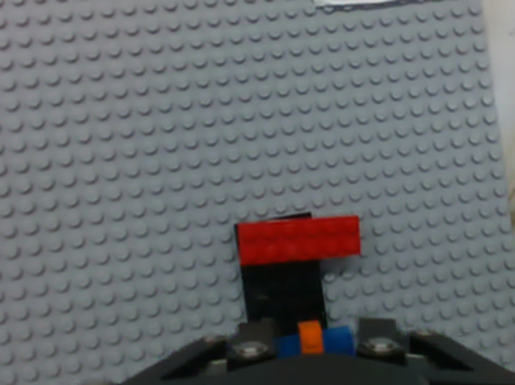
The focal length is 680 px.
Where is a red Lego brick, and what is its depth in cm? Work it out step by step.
Position in the image: (298, 239)
Edge pixels: (237, 244), (359, 235)
Size in the image = √((359 - 237)² + (244 - 235)²) = 122 px
Physical size ≈ 4.8 cm
Depth = focal length × physical size / size in the image = 680 × 4.8 / 122 = 26.8 cm
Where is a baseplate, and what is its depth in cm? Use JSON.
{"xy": [115, 98], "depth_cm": 27.0}
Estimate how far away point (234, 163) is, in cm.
27.8
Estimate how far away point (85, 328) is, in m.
0.268
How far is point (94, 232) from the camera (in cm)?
26.7
